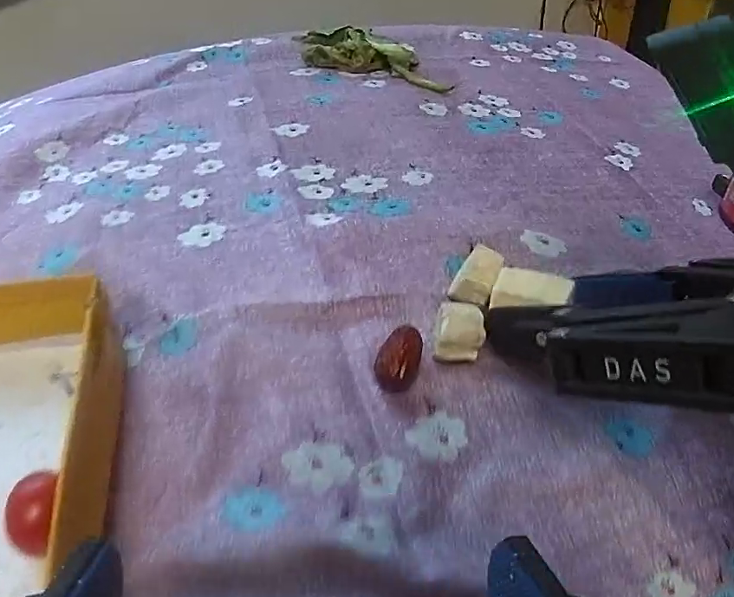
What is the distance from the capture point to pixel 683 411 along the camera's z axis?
0.212m

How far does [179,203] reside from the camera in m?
0.308

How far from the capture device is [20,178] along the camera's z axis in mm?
335

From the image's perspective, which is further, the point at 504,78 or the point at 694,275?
the point at 504,78

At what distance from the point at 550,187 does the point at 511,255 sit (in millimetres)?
94

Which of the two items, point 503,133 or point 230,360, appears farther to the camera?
point 503,133

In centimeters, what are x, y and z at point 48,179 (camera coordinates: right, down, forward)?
(-23.0, -9.8, 33.9)

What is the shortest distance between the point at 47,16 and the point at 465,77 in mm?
949

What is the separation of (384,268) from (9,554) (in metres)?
0.208

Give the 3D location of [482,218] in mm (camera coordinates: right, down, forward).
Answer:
(66, -47, 299)

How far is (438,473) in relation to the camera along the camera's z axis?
186 mm

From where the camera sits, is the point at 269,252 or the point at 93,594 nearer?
the point at 93,594

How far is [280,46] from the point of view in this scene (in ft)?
1.658

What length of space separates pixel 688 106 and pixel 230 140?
313 mm

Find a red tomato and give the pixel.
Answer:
[31,511]

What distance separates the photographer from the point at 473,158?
352 millimetres

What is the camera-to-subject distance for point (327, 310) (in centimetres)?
23.6

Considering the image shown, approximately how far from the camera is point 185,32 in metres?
1.029
